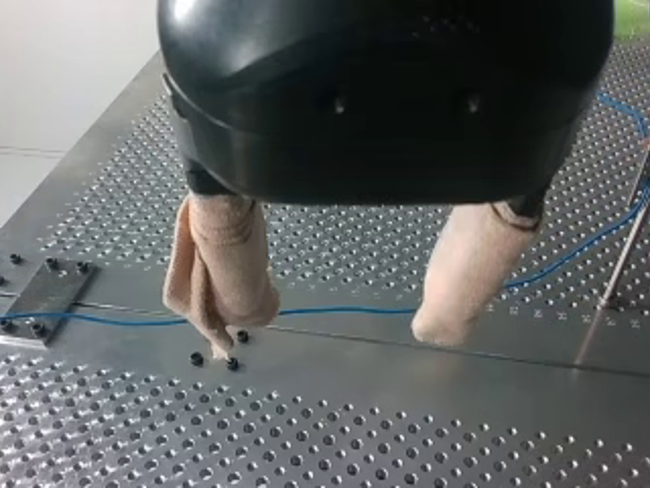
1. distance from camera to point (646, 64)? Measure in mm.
919 mm
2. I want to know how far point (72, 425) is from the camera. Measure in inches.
17.8 in
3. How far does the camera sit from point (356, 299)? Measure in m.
0.553 m
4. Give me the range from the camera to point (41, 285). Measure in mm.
564 mm
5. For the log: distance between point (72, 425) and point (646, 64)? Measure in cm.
89.8 cm
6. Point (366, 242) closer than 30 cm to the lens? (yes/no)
no
